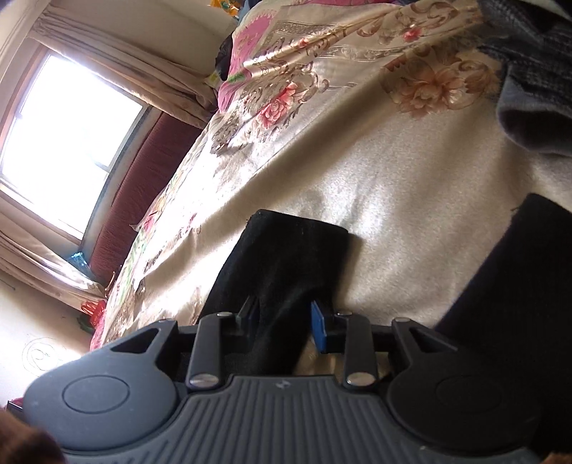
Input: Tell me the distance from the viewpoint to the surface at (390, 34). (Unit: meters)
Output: 0.190
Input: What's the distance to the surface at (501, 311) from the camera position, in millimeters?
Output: 72
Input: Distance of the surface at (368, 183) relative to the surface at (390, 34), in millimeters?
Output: 180
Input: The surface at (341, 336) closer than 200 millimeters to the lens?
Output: yes
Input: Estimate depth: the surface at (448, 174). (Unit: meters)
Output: 0.115
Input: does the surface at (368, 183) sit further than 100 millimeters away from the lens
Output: yes
